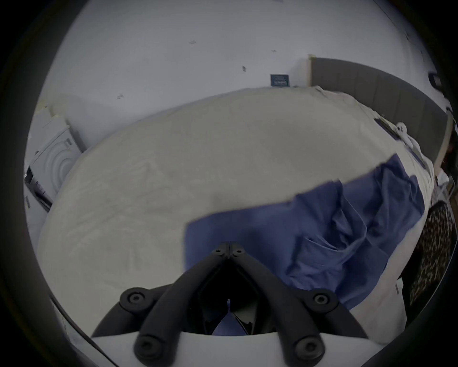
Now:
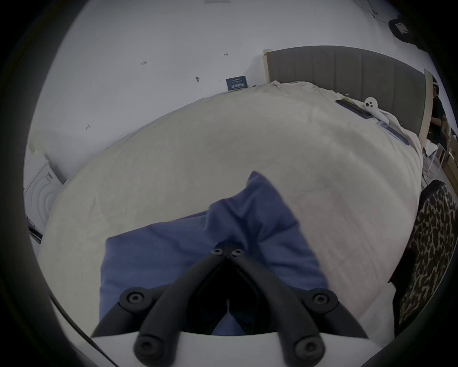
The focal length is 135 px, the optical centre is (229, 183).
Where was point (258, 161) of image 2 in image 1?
[338, 158]
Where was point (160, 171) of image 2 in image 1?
[249, 148]
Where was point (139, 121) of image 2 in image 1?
[178, 99]
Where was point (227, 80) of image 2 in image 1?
[271, 76]
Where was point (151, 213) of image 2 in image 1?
[261, 186]
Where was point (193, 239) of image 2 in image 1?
[327, 208]
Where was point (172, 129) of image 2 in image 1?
[235, 112]
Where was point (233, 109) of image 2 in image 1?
[293, 106]
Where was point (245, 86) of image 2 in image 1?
[287, 85]
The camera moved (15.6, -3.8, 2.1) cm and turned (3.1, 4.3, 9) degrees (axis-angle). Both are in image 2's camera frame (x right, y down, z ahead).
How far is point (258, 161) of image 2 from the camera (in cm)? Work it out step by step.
In image 1: (338, 158)
Lens distortion: too large to triangulate
Estimated depth ≈ 22.4 cm
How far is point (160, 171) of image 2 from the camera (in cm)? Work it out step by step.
In image 1: (249, 148)
Lens distortion: too large to triangulate
Estimated depth ≈ 26.1 cm
